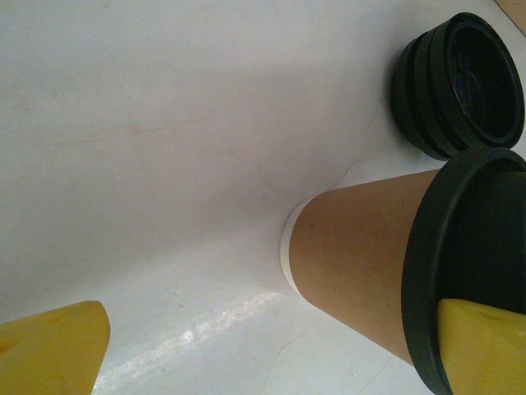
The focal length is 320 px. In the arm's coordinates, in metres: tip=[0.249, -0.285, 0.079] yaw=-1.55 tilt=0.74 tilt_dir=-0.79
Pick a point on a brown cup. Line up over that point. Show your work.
Brown cup: pixel (343, 239)
Spot straight below the gripper: (191, 279)
Offset right in the image ~ 0.042 m
Offset up in the image ~ 0.020 m
Image right, in the arm's axes = (cos(yaw), sin(yaw)) = (cos(-1.55), sin(-1.55)) = (0.021, -1.000)
Image up, in the arm's axes = (-sin(yaw), cos(yaw)) = (1.000, 0.021)
Move = offset right * image right + offset up * image up = 0.042 * (0.021, -1.000) + 0.020 * (1.000, 0.021) = (0.021, -0.042) m
Goal = tip + move = (0.249, -0.285) + (0.021, -0.042) = (0.270, -0.327) m
Length of the move = sqrt(0.021**2 + (-0.042)**2) = 0.047 m
Lined up already (within 0.02 m)? 0.047 >= 0.02, so no
